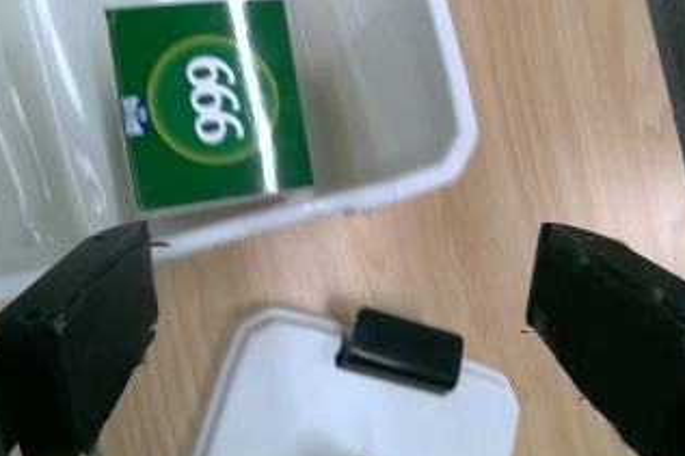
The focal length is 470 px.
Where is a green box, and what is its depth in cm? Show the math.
Position in the image: (208, 85)
Endpoints: (196, 5), (225, 202)
Size in the image = sqrt((225 - 196)^2 + (202 - 5)^2) = 199 px
True size: about 8.4 cm
Depth = focal length * true size / size in the image = 470 * 8.4 / 199 = 19.8 cm
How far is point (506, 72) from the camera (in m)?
0.314
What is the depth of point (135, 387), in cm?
26.0
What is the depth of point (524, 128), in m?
0.314
